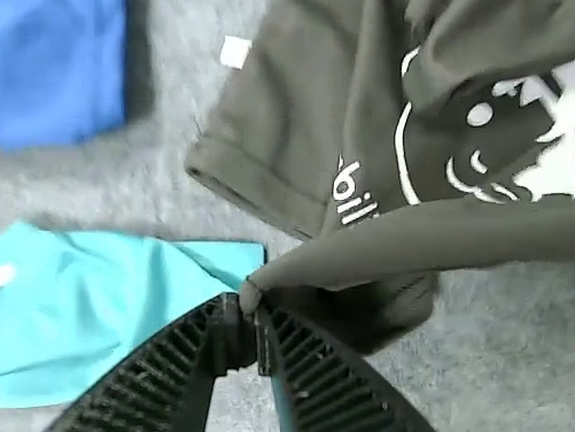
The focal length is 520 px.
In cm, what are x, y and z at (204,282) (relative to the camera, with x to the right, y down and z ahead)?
(-3.9, 3.1, 24.4)

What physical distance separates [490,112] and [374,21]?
6.5 cm

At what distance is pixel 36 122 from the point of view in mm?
237

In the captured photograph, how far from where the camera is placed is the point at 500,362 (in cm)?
24.3

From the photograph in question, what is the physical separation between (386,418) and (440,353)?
6.68 inches

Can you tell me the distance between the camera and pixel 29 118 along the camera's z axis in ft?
0.782

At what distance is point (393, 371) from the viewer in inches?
9.74

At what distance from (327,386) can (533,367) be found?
0.601 feet

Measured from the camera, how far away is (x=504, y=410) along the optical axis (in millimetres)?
242

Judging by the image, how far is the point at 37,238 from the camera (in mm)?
249

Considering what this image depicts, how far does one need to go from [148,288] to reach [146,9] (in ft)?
0.467

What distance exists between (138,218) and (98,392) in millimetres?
178

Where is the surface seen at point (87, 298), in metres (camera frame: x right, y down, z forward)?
(-0.097, 0.040, 0.249)

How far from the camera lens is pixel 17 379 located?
23.8 cm

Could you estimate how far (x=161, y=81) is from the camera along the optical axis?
0.865ft

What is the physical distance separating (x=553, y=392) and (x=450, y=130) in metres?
0.127

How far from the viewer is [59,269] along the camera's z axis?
0.250 metres

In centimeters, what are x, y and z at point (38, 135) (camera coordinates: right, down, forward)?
(-11.4, -3.7, 23.7)
